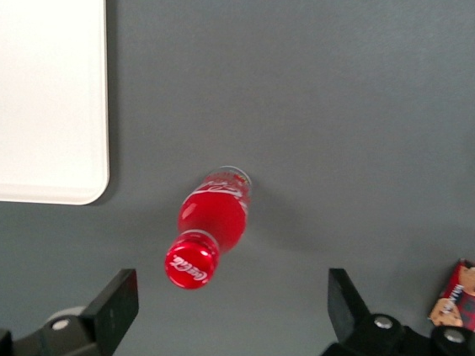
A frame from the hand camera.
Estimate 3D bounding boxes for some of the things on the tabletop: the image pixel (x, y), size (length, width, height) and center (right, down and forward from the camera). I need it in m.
red coca-cola bottle: [212, 219], [0.050, 0.044, 0.173], [-0.016, 0.024, 0.274] m

